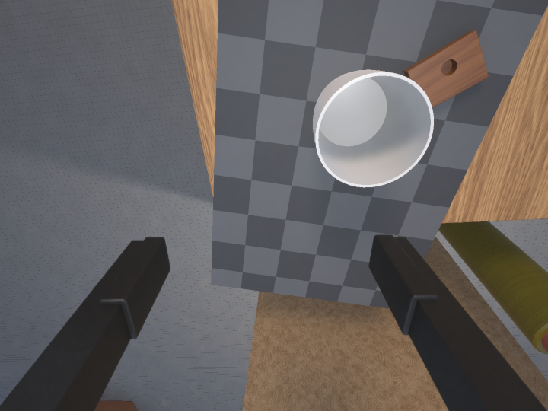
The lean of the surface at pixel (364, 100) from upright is 90°.
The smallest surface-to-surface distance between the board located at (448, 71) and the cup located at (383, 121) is 2.1 cm.
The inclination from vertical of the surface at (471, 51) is 90°.
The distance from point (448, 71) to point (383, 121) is 7.1 cm.
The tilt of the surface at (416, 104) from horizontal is 89°.
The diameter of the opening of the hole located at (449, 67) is 1.4 cm.
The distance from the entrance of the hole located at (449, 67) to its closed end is 0.9 cm.
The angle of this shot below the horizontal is 61°.
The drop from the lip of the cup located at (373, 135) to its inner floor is 8.8 cm.
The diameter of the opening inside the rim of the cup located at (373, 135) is 8.1 cm.
